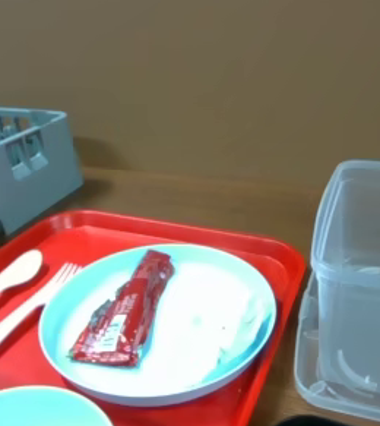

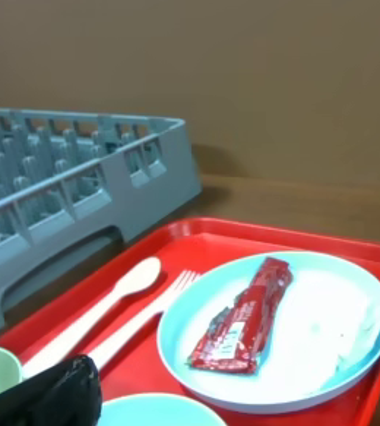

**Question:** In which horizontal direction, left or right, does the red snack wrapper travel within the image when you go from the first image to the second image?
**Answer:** right

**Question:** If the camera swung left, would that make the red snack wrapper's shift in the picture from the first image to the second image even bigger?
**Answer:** yes

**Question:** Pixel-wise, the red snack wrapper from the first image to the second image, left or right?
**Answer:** right

